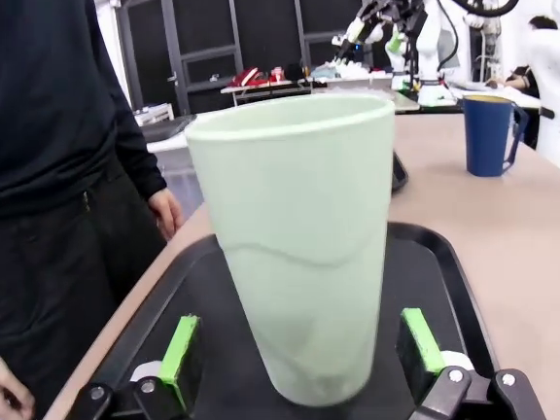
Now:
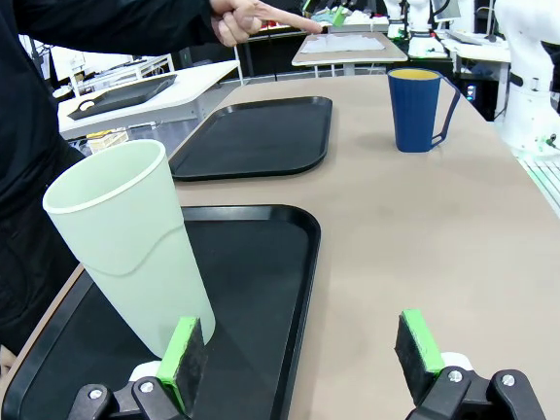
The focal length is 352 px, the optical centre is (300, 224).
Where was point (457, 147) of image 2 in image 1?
[525, 171]
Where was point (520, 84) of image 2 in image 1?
[552, 116]
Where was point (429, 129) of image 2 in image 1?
[502, 153]
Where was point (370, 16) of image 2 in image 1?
[369, 70]
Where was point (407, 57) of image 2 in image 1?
[419, 106]
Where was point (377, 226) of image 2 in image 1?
[493, 239]
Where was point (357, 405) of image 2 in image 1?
out of view
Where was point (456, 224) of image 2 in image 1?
[559, 234]
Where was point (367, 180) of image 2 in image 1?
[458, 201]
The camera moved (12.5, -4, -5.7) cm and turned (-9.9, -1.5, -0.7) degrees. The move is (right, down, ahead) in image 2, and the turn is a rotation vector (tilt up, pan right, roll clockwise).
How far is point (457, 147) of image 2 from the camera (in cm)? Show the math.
In image 1: (525, 171)
Lens distortion: too large to triangulate
Depth ≈ 51.5 cm
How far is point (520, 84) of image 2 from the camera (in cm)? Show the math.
In image 1: (552, 116)
Lens distortion: too large to triangulate
Depth ≈ 68.2 cm
